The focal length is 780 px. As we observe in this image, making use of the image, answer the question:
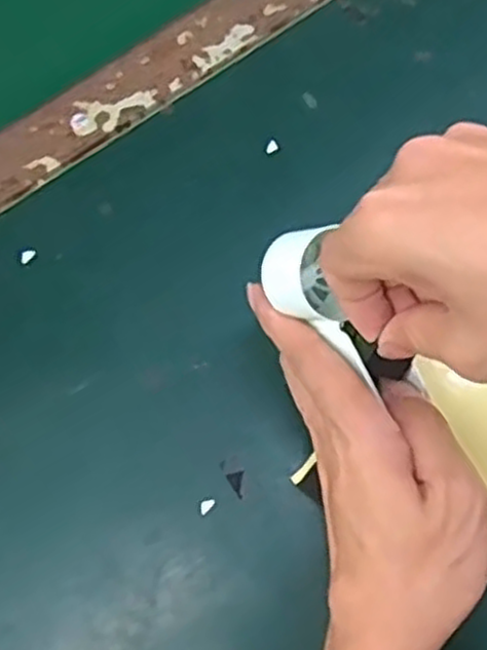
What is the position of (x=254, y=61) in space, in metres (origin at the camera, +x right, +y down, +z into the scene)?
(0.007, -0.158, 0.472)

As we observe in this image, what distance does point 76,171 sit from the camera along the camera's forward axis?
0.459 metres

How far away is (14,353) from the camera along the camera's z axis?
42.7 cm

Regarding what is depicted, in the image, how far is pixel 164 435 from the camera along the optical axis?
1.349 feet

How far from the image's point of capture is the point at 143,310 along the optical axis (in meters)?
0.428

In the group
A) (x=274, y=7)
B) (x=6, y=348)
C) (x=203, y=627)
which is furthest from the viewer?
(x=274, y=7)

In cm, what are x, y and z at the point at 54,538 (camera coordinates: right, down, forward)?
(-9.2, 10.6, 39.7)

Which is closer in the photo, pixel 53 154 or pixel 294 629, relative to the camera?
pixel 294 629

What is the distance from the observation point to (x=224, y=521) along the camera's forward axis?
40.0 centimetres

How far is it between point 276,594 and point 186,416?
0.101 metres

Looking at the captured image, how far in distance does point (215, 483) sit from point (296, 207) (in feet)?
0.516

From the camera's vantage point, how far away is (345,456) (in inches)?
12.13

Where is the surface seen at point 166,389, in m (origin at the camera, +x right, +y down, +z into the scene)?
(-0.039, 0.034, 0.417)

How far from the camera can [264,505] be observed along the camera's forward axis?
400mm

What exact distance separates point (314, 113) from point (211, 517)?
23.5 cm

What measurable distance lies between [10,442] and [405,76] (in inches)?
11.83

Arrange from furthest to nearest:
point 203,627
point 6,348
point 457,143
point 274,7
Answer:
point 274,7 > point 6,348 > point 203,627 > point 457,143

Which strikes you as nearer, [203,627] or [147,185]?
[203,627]

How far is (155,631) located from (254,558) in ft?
0.190

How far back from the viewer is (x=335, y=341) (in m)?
0.328

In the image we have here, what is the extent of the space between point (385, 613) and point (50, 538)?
0.182 meters

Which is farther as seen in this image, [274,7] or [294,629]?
[274,7]

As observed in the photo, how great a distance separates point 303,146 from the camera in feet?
1.472
